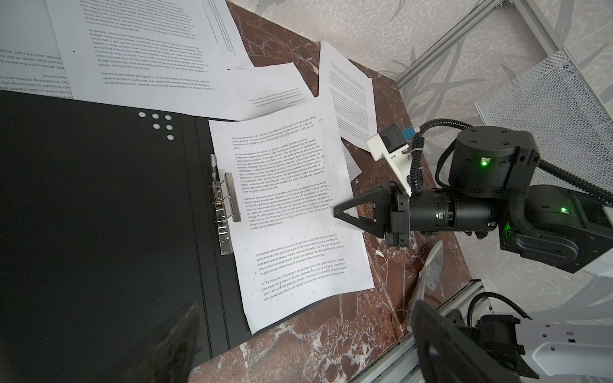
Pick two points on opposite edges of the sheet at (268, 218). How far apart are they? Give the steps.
True size ≈ 16.8 cm
Edge pixels: (229, 227), (337, 203)
Apparent size = √((337 − 229)² + (227 − 203)²) = 111 px
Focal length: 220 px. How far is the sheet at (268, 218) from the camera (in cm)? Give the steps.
Distance from the camera = focal length × true size / apparent size = 220 × 16.8 / 111 = 33.3 cm
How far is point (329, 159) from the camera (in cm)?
35.2
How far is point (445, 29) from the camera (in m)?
0.712
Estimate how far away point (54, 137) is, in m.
0.230
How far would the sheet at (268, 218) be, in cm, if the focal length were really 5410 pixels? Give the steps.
Distance from the camera = focal length × true size / apparent size = 5410 × 16.8 / 111 = 818.8 cm
